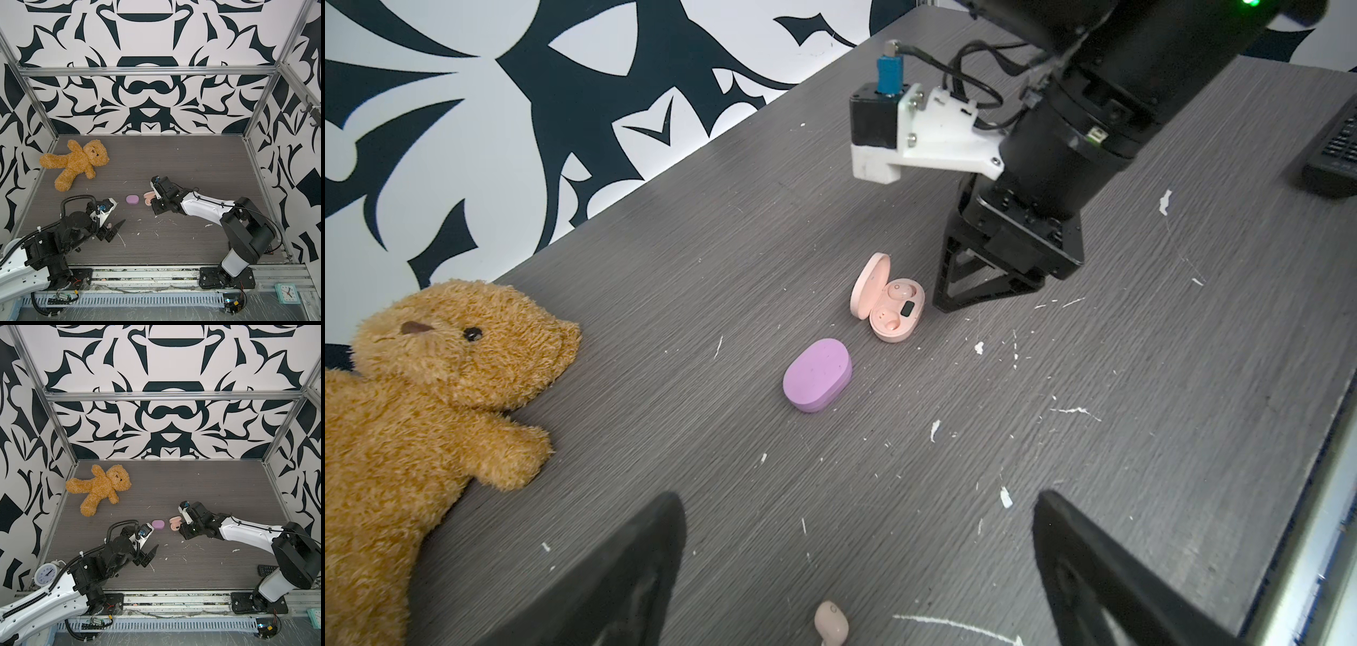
> gripper has to go right for the open peach charging case at (883, 331)?
[A] Yes
[B] No
A
> How far away along the pointing direction is the open peach charging case at (883, 331) from the gripper fingertips?
[A] 34 inches
[B] 8 inches
[C] 17 inches
B
